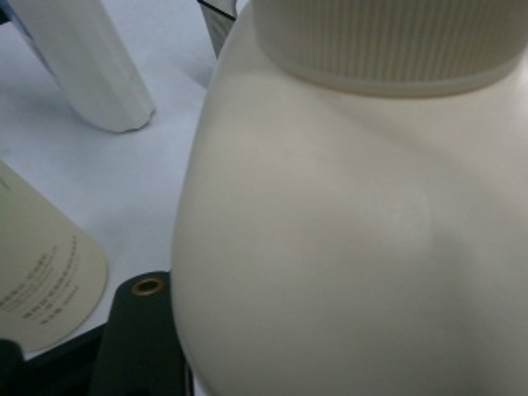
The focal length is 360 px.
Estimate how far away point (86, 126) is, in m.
0.314
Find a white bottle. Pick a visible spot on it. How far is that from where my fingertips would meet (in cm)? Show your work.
Where the fingertips would meet: at (339, 218), depth ~ 11.2 cm
White bottle: at (86, 66), depth ~ 25.5 cm
Ahead = object depth - fingertip depth = 25.5 - 11.2 = 14.3 cm
Right of the fingertips ~ -17.0 cm
Down from the fingertips ~ -10.0 cm
Straight-line distance = sqrt(ahead**2 + right**2 + down**2) = sqrt(14.3**2 + (-17.0)**2 + (-10.0)**2) = 24.4 cm
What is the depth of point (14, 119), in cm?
32.2
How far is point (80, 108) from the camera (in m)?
0.292
